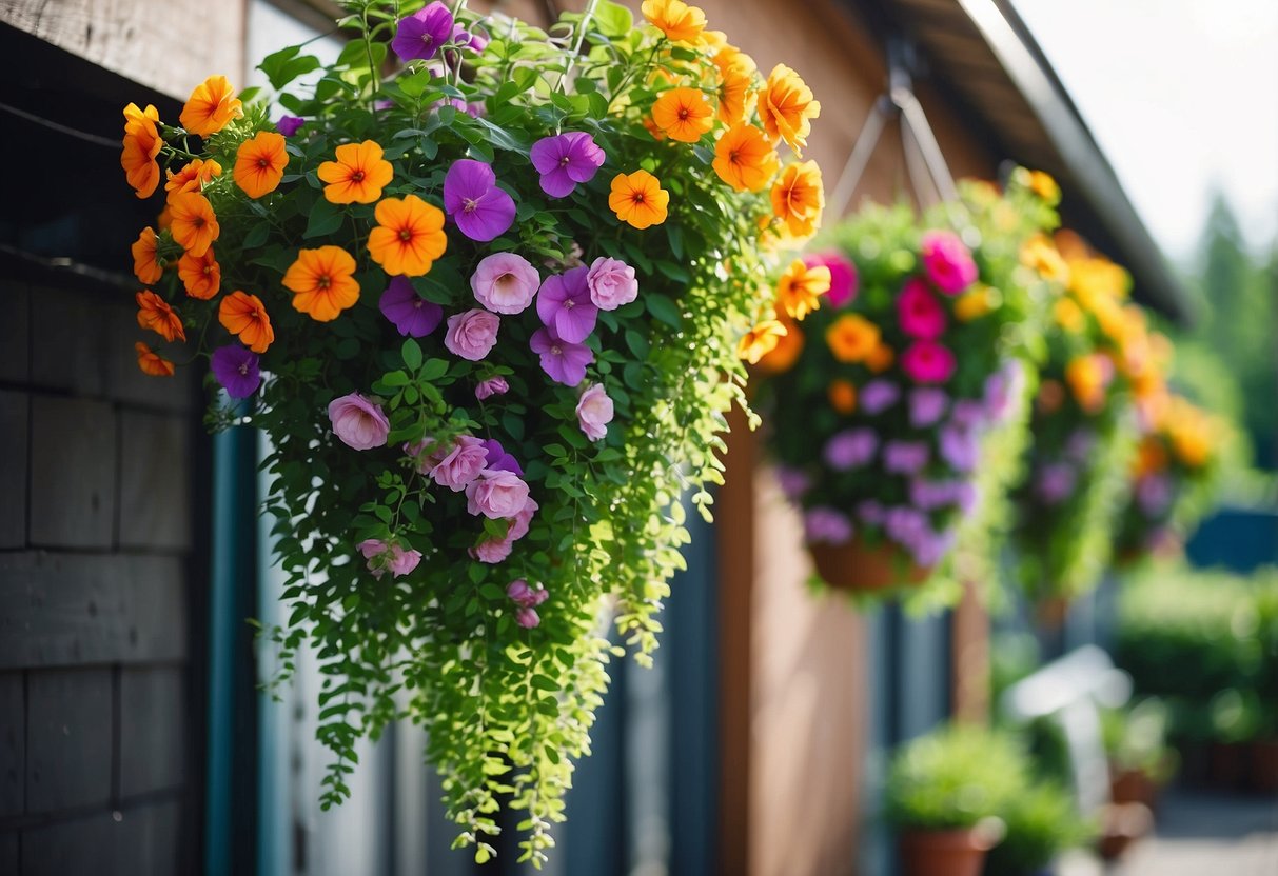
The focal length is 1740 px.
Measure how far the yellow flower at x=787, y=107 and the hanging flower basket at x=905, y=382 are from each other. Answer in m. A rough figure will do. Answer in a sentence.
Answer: The Euclidean distance from the yellow flower at x=787, y=107 to the hanging flower basket at x=905, y=382 measures 0.6 meters.
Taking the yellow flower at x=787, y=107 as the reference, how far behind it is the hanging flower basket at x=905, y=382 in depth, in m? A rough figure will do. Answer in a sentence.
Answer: With the yellow flower at x=787, y=107 set to zero depth, the hanging flower basket at x=905, y=382 sits at 0.6 meters.
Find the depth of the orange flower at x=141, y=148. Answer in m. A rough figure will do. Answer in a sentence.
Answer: The distance between the camera and the orange flower at x=141, y=148 comes out to 1.1 meters.
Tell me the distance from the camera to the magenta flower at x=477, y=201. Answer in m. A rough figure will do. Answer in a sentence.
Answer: The distance between the camera and the magenta flower at x=477, y=201 comes out to 1.1 meters.
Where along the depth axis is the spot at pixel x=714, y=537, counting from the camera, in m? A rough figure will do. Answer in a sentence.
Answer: From where the picture was taken, the spot at pixel x=714, y=537 is about 2.4 meters away.
